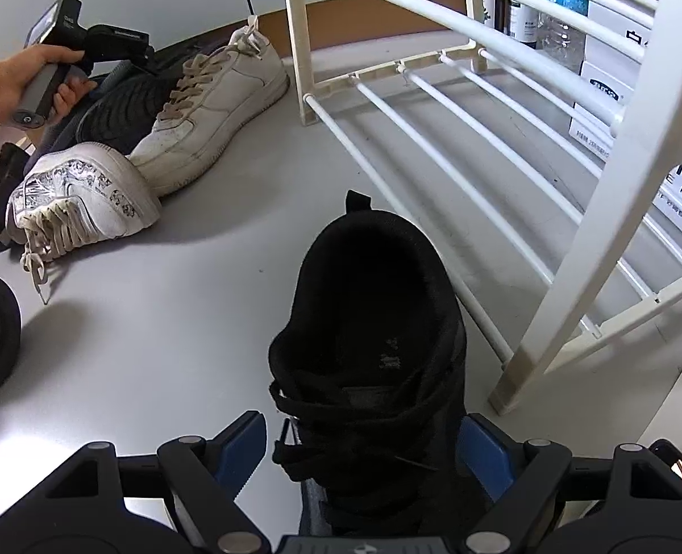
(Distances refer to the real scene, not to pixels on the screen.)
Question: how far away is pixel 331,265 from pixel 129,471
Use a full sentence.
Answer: The vector from pixel 129,471 to pixel 331,265 has a length of 17.9 centimeters.

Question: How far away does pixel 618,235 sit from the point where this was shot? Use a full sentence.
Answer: Pixel 618,235 sits 12.5 centimeters from the camera.

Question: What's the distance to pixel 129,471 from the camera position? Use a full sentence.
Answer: Along the camera's viewing axis, pixel 129,471 is 7.7 centimeters out.

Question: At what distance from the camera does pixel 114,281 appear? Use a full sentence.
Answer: Pixel 114,281 lies at roughly 40.0 centimeters from the camera.

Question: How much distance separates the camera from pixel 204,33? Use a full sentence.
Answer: Pixel 204,33 lies at roughly 57.5 centimeters from the camera.

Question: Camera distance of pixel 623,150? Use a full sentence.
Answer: From the lens, pixel 623,150 is about 10.7 centimeters away.

